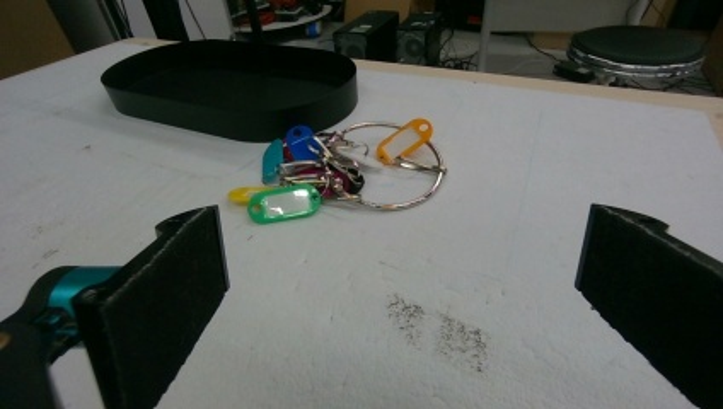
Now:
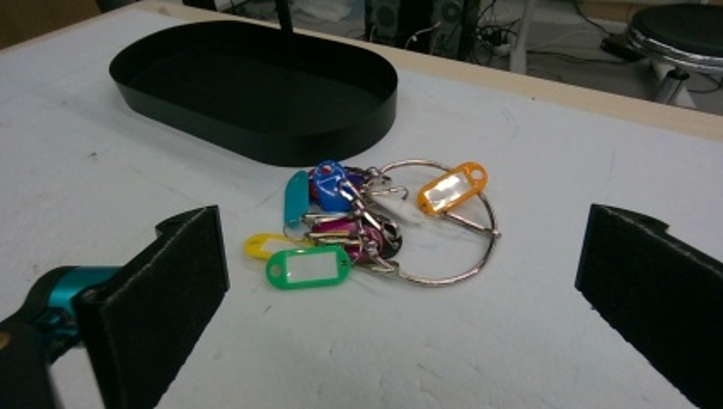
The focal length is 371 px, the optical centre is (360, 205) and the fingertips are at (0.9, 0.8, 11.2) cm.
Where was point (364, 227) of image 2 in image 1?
[331, 171]
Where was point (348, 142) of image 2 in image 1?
[317, 116]
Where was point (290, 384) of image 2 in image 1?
[272, 285]
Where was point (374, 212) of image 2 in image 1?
[338, 159]
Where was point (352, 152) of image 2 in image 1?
[320, 126]
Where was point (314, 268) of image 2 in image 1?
[289, 205]
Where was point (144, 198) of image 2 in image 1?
[136, 174]
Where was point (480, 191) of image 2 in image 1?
[427, 140]
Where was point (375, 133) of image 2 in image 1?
[341, 111]
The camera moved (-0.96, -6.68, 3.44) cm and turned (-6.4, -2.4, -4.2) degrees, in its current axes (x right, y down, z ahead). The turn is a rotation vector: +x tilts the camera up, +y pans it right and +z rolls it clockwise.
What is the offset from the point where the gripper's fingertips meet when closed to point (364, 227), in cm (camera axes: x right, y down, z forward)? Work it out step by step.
In image 1: (331, 171)
Lens distortion: small
With the camera's turn undone = (331, 171) rotated by (6.4, 2.4, 4.2) degrees = (350, 127)
Parallax in y = 127 - 227 = -100 px
Pixels from centre = 127 - 205 = -78 px
Depth = (focal length × move down - pixels from centre × move ahead) / parallax = (371 × (-6.68) - (-78) × 3.44) / (-100) = (-2478.28 - (-268.32)) / (-100) = -2209.96 / (-100) = 22.1 cm
Right of the camera = (x - centre x) × depth / focal length = (364 - 360) × 22.1 / 371 = 0.2 cm
Down from the camera = (y - centre y) × depth / focal length = (227 - 205) × 22.1 / 371 = 1.3 cm
Offset = (right, down, depth) - fingertips = (0.2, 1.3, 22.1) - (0.9, 0.8, 11.2) = (-0.7, 0.5, 10.9) cm
Between the fingers? no
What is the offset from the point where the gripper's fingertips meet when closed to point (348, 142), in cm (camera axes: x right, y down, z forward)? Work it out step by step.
In image 1: (317, 116)
Lens distortion: small
With the camera's turn undone = (317, 116) rotated by (6.4, 2.4, 4.2) degrees = (340, 69)
Parallax in y = 69 - 142 = -73 px
Pixels from centre = 69 - 205 = -136 px
Depth = (focal length × move down - pixels from centre × move ahead) / parallax = (371 × (-6.68) - (-136) × 3.44) / (-73) = (-2478.28 - (-467.84)) / (-73) = -2010.44 / (-73) = 27.5 cm
Right of the camera = (x - centre x) × depth / focal length = (348 - 360) × 27.5 / 371 = -0.9 cm
Down from the camera = (y - centre y) × depth / focal length = (142 - 205) × 27.5 / 371 = -4.7 cm
Offset = (right, down, depth) - fingertips = (-0.9, -4.7, 27.5) - (0.9, 0.8, 11.2) = (-1.8, -5.5, 16.3) cm
Between the fingers? no
